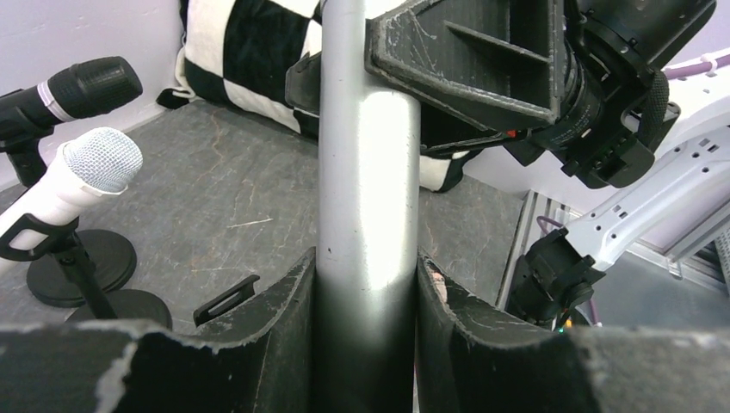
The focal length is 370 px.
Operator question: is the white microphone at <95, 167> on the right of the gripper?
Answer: no
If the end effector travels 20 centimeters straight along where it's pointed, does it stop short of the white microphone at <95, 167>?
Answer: no
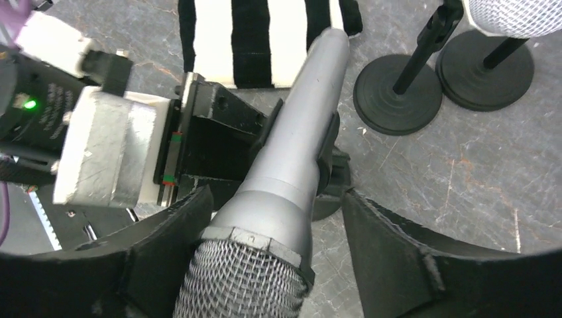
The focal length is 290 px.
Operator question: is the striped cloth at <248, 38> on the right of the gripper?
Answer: no
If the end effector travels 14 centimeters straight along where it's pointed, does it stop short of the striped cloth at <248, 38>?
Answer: yes
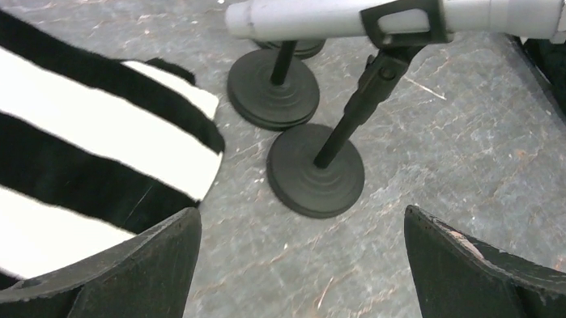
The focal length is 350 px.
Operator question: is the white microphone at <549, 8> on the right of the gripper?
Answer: yes
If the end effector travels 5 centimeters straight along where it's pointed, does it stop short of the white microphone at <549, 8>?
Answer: yes
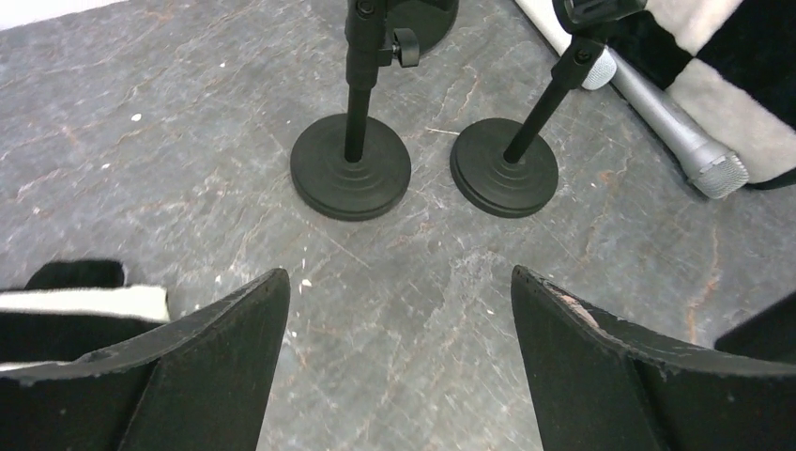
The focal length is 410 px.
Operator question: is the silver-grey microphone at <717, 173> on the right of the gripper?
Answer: yes
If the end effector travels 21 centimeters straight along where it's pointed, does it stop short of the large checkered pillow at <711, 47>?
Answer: yes
